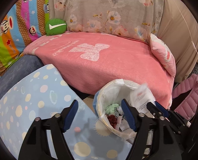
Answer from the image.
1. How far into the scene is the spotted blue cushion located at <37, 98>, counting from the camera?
~9.7 in
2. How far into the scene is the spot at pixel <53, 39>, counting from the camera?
~25.9 in
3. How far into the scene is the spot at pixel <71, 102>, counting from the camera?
~10.3 in
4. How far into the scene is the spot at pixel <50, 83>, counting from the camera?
~12.3 in
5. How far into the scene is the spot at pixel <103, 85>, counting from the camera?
~16.4 in
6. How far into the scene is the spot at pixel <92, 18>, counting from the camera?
~27.9 in
